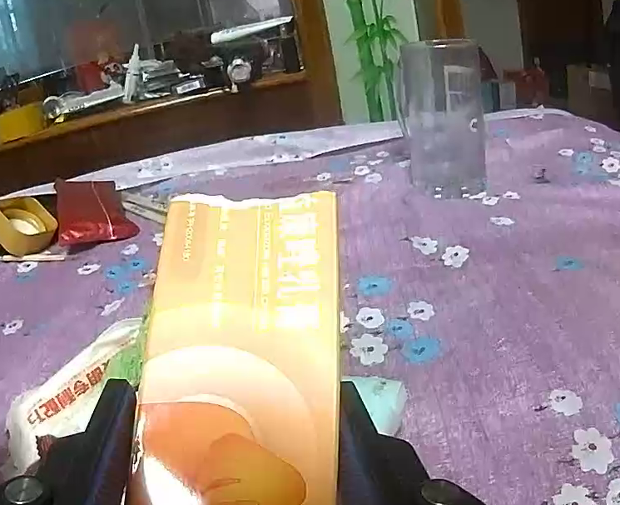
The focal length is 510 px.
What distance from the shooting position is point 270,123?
0.879 m

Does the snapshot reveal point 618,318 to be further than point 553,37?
No

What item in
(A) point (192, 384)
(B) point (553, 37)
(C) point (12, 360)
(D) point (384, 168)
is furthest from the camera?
(B) point (553, 37)

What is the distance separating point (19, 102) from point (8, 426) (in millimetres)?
883

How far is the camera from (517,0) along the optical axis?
3.793 m

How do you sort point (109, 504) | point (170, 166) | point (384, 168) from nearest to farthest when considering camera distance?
point (109, 504), point (384, 168), point (170, 166)

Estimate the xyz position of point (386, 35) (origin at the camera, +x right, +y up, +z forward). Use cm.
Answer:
(17.0, 44.3, 98.4)

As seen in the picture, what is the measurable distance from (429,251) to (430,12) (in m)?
0.689

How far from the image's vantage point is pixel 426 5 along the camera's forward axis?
90.0 cm

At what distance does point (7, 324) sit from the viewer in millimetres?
370

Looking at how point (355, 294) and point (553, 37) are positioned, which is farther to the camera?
point (553, 37)

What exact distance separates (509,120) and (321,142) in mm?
271

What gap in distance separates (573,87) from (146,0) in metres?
3.303

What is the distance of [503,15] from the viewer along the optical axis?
3.862 meters

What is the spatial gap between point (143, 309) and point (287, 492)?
0.300 meters

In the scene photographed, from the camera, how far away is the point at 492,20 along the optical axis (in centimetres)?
388.0

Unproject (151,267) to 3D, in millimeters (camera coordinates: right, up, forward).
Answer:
(-138, -13, 432)

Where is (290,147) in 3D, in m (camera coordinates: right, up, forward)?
(-0.024, 0.142, 0.684)

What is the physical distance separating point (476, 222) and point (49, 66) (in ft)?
3.083

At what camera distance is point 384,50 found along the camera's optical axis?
997 mm

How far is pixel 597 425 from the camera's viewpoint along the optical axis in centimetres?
21.5

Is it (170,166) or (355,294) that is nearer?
(355,294)

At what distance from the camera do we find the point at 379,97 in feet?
3.411
